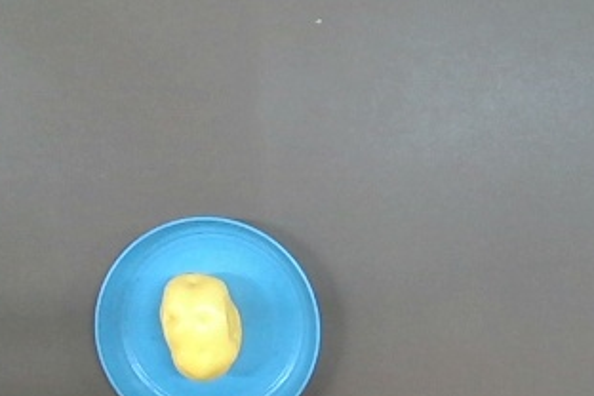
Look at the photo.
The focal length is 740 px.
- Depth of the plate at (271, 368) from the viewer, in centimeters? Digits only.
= 65.4
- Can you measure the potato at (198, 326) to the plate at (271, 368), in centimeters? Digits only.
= 8.4
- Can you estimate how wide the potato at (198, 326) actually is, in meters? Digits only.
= 0.064
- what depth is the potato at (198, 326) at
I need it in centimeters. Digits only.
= 60.6
